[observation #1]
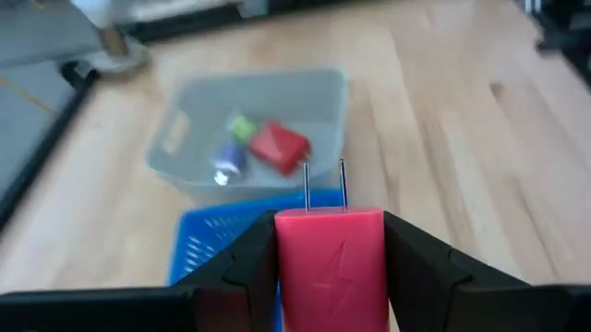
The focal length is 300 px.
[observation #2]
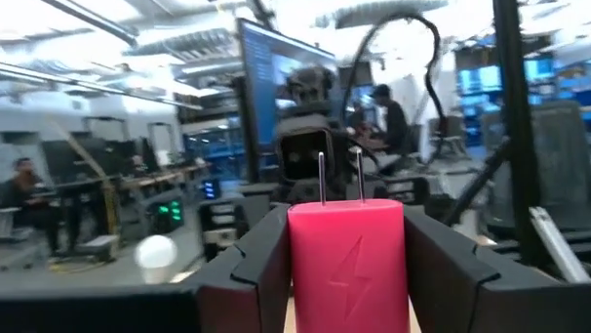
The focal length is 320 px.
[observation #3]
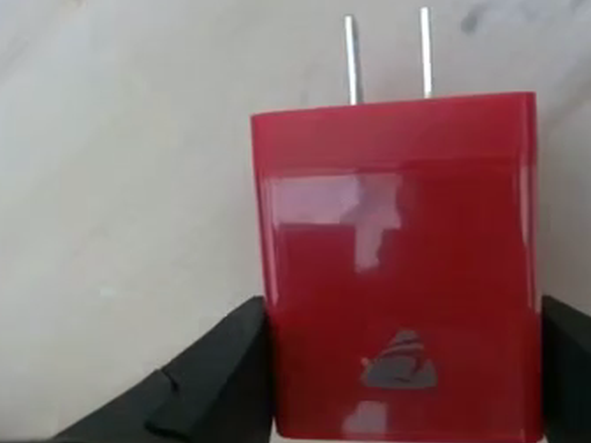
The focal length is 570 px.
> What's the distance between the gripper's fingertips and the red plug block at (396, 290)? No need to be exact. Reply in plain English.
Straight-line range from the fingertips to the red plug block at (396, 290): 2 centimeters.
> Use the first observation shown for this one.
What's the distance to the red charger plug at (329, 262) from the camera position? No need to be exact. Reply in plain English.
The red charger plug at (329, 262) appears at a camera distance of 8 centimeters.
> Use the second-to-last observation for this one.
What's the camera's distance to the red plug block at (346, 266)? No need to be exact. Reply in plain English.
Measured from the camera, the red plug block at (346, 266) is 8 centimeters away.
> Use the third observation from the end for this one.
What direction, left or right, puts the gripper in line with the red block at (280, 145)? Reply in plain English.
Relative to the end effector, the red block at (280, 145) falls on the left.
